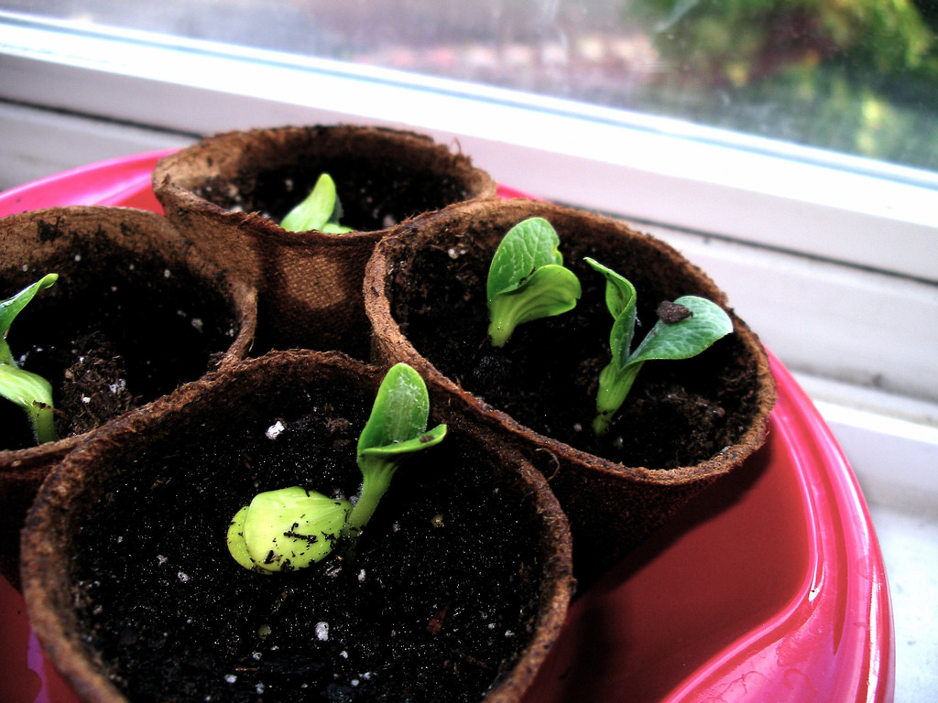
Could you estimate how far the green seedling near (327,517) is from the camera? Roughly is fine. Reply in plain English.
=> The green seedling near (327,517) is at a depth of 12 cm.
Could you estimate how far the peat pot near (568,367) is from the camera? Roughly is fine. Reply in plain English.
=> The peat pot near (568,367) is at a depth of 16 cm.
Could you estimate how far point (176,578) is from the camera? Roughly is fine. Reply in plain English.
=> Point (176,578) is at a depth of 12 cm.
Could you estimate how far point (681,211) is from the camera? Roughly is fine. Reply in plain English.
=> Point (681,211) is at a depth of 21 cm.
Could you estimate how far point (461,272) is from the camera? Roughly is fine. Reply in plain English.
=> Point (461,272) is at a depth of 15 cm.
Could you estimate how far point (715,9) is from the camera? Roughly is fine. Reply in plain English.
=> Point (715,9) is at a depth of 20 cm.
